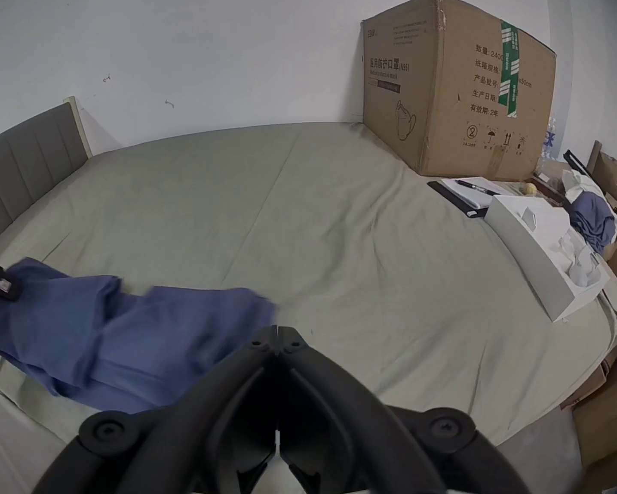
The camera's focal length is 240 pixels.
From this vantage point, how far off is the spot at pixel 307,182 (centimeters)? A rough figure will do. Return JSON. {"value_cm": 56}
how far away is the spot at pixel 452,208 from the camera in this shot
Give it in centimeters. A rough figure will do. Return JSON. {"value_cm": 49}
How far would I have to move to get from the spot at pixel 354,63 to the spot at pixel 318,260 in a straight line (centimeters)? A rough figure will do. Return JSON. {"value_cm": 100}
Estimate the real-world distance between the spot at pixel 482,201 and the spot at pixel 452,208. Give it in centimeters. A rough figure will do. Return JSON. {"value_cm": 9}
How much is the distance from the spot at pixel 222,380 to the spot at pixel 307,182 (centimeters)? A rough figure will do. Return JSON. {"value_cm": 53}
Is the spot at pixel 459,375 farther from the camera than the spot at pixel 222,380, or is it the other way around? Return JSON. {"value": "spot at pixel 459,375"}
